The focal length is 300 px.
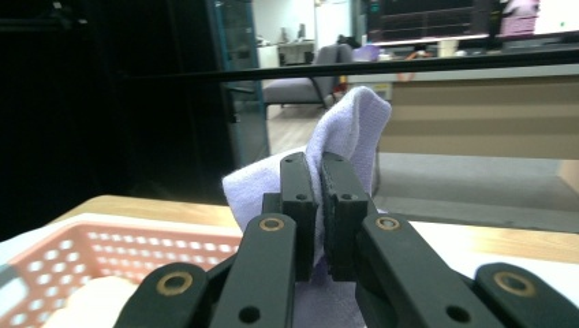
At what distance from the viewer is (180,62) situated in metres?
1.224

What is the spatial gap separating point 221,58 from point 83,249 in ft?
3.836

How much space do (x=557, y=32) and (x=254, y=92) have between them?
5.007ft

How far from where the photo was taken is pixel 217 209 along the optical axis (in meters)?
0.478

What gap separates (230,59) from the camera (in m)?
1.598

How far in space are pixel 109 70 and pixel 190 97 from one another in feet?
1.092

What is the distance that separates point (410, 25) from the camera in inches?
60.14

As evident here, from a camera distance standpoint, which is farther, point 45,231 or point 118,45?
point 118,45

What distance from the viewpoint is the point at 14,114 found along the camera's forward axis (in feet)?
3.327

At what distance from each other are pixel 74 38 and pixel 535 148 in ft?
6.411

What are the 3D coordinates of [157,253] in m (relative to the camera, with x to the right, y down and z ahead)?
(-0.127, 0.087, 0.286)

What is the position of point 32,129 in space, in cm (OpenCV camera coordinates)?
(-93.0, -12.5, 106.7)

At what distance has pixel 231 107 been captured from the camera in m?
1.446

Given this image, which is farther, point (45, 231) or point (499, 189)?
point (499, 189)

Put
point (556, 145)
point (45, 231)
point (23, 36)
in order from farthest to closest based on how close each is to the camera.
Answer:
1. point (556, 145)
2. point (23, 36)
3. point (45, 231)

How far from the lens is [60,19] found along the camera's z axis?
44.77 inches

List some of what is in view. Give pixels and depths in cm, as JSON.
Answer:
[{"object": "lavender sock", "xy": [348, 129], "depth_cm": 12.3}]

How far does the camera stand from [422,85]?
1.280 meters
